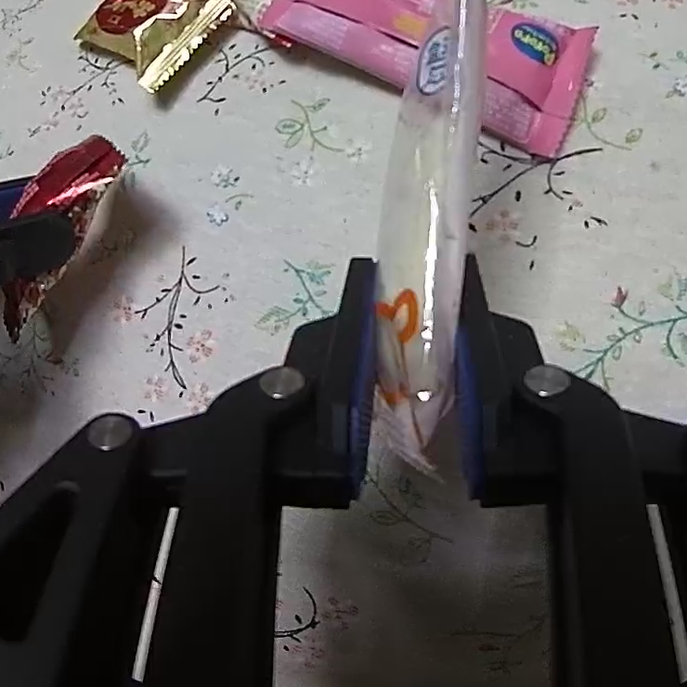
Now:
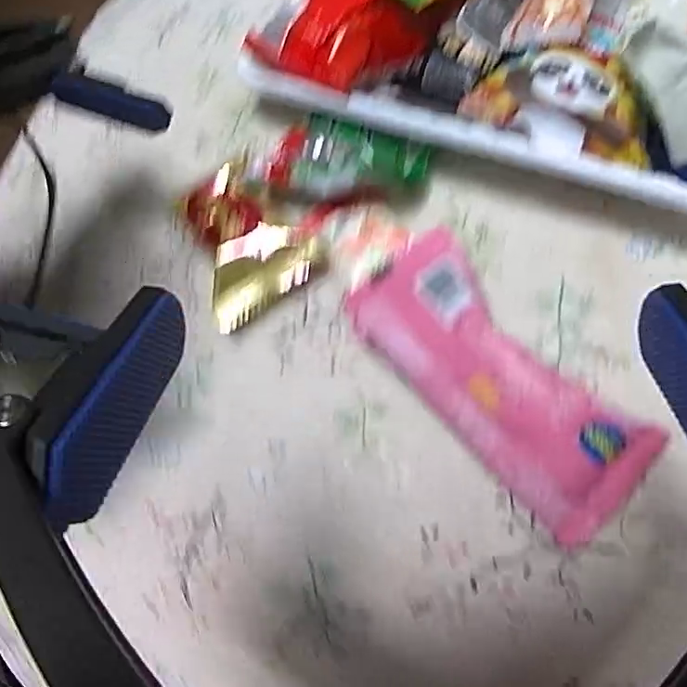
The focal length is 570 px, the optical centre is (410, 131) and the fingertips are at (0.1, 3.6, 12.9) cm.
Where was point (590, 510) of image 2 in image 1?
[554, 113]
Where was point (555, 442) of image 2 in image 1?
[492, 49]
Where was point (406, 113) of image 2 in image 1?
out of view
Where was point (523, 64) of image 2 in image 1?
out of view
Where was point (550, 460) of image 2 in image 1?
[495, 70]
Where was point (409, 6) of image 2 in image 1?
out of view
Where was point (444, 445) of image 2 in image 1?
[391, 106]
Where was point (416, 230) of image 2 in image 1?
out of view
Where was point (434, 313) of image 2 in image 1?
out of view
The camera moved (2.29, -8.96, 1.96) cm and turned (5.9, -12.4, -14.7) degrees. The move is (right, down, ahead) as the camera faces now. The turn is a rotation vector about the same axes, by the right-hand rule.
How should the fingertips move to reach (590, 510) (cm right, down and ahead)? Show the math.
Match in image 1: (554, 113)
Lens distortion: too large to triangulate
Estimated depth ≈ 14.0 cm
Right of the camera ≈ 5.5 cm
Down from the camera ≈ 11.6 cm
Offset = (right, down, depth) - fingertips = (5.5, 11.6, 14.0) - (0.1, 3.6, 12.9) = (5.4, 8.0, 1.1) cm
If I closed now, would that point be between the fingertips? no
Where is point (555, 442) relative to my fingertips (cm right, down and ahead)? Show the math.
Match in image 1: (492, 49)
Lens distortion: too large to triangulate
Estimated depth ≈ 15.0 cm
Right of the camera ≈ 4.4 cm
Down from the camera ≈ 9.4 cm
Offset = (right, down, depth) - fingertips = (4.4, 9.4, 15.0) - (0.1, 3.6, 12.9) = (4.3, 5.8, 2.1) cm
If I closed now, would that point be between the fingertips? no
